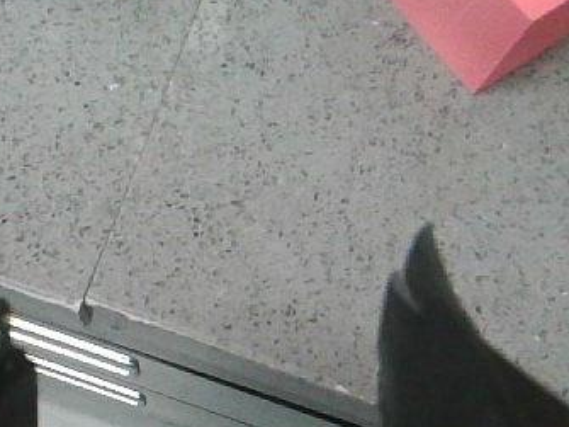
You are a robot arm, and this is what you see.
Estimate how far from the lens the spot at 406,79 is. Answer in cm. 34.6 centimetres.
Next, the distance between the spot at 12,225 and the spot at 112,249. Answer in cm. 3.9 centimetres.
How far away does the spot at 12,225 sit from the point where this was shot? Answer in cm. 30.5 centimetres.
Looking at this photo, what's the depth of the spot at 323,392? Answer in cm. 31.1 centimetres.
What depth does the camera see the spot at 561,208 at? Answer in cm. 33.8 centimetres.
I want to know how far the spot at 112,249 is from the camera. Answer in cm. 30.8 centimetres.
